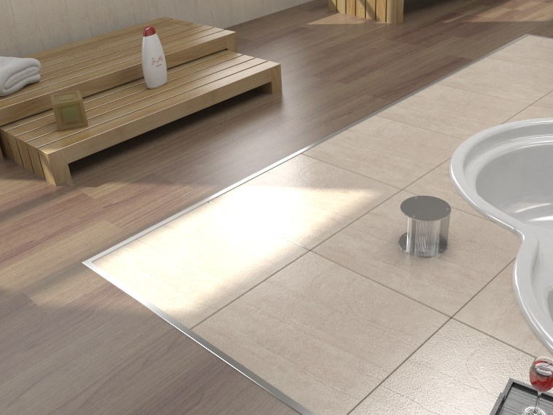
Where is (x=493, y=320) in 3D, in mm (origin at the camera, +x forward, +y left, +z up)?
(1713, -568, -297)

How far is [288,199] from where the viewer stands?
2.33 m

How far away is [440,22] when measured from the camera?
420 centimetres

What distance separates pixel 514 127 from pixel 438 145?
13.8 inches

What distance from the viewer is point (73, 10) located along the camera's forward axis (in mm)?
3560

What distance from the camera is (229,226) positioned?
2194mm

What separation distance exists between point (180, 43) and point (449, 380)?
2.38 meters

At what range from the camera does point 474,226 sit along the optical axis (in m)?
2.11

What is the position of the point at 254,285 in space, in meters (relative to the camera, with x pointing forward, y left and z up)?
(1.90, 0.07, -0.23)

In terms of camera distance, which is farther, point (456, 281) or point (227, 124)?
point (227, 124)

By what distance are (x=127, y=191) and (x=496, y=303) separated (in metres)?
1.38

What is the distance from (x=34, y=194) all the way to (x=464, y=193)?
159 cm

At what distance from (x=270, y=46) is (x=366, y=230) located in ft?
7.03

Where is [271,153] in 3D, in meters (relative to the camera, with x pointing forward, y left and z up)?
(2.66, 0.02, 0.22)

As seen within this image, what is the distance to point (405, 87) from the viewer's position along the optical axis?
322cm

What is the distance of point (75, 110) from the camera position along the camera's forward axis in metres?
2.61

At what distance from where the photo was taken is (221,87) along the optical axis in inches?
117

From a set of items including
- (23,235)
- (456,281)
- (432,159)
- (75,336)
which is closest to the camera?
(75,336)

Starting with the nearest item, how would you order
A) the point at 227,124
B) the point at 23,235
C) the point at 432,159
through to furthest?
the point at 23,235, the point at 432,159, the point at 227,124

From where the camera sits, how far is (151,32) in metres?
2.91

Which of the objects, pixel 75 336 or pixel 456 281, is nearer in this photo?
pixel 75 336

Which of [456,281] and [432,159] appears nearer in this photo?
[456,281]

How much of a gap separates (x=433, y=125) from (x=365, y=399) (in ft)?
5.26
